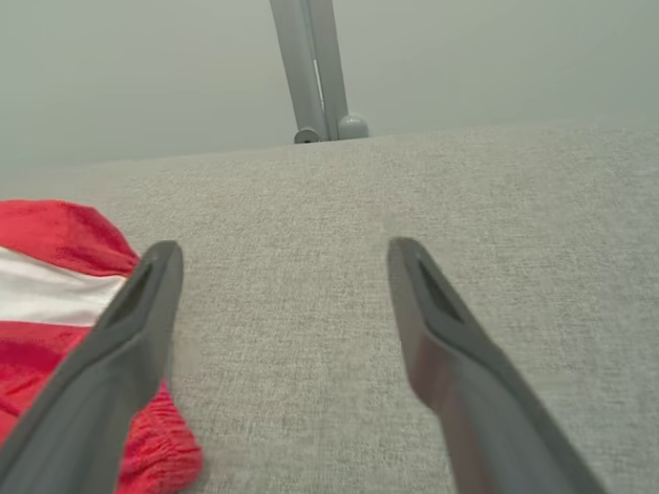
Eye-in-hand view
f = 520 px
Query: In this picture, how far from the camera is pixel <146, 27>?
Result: ~59 cm
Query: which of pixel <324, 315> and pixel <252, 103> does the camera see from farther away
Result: pixel <252, 103>
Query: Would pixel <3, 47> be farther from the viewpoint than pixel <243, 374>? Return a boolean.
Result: true
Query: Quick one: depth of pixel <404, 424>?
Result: ~19 cm
